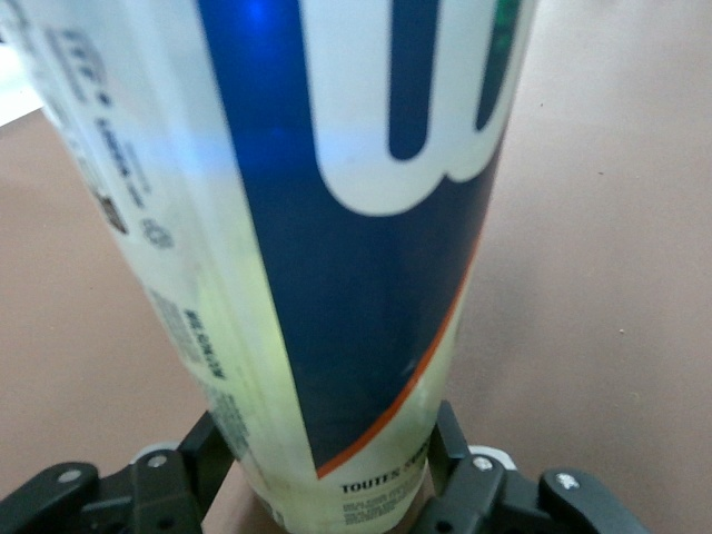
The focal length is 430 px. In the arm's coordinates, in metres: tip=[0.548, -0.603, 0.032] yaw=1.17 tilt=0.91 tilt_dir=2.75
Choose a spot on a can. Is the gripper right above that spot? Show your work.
Can: at (285, 158)
Where the gripper would land: (337, 469)
Gap right in the image ~ 0.004 m
Gap up in the image ~ -0.027 m, ignoring height (the point only appears above the landing spot because of the viewpoint)
Image right, in the arm's axes = (cos(yaw), sin(yaw)) = (cos(1.17), sin(1.17)) = (0.390, 0.921)
Image up, in the arm's axes = (-sin(yaw), cos(yaw)) = (-0.921, 0.390)
Move = gap right * image right + gap up * image up = 0.004 * (0.390, 0.921) + (-0.027) * (-0.921, 0.390) = (0.026, -0.007) m
Target = tip + move = (0.548, -0.603) + (0.026, -0.007) = (0.574, -0.610) m
Distance to move = sqrt(0.026**2 + (-0.007)**2) = 0.027 m
Lined up (within 0.02 m)? 0.027 >= 0.02, so no
